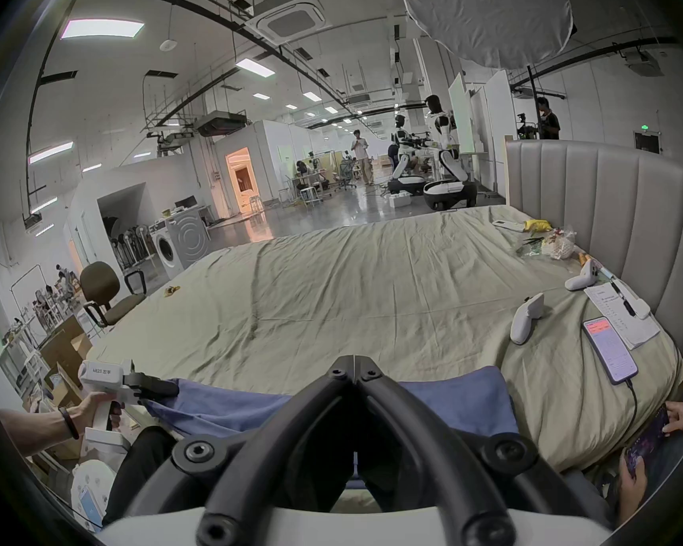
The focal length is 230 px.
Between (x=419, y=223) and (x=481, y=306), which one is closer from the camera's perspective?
(x=481, y=306)

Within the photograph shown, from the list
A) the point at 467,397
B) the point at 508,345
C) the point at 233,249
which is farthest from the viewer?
the point at 233,249

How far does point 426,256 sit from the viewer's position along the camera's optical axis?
0.696 meters

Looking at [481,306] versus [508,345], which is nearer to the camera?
[508,345]

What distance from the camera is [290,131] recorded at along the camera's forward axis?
6.399 meters

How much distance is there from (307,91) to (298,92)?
293mm

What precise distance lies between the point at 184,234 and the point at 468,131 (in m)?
4.575

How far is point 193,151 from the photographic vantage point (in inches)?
219.93

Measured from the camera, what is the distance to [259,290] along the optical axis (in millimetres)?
739

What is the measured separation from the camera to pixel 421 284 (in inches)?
22.31

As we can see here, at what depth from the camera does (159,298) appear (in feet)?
2.991

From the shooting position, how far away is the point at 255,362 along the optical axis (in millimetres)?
445

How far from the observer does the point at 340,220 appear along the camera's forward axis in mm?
3608

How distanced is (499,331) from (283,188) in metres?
6.961

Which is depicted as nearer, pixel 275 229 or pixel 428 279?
pixel 428 279

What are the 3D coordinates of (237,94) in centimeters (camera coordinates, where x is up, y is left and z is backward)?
(545.6, 333.2, -503.8)

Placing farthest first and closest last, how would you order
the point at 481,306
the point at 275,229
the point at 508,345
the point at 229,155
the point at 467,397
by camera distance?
the point at 229,155 → the point at 275,229 → the point at 481,306 → the point at 508,345 → the point at 467,397

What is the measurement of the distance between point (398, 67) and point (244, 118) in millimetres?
4991

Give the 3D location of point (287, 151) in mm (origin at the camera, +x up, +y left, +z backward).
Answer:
(3878, 1783, -6460)

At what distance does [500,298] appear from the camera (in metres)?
0.434

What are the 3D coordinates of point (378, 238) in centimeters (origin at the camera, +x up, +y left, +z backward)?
(14.3, -15.3, -92.2)

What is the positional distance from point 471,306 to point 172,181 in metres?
7.808

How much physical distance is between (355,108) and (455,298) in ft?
25.140
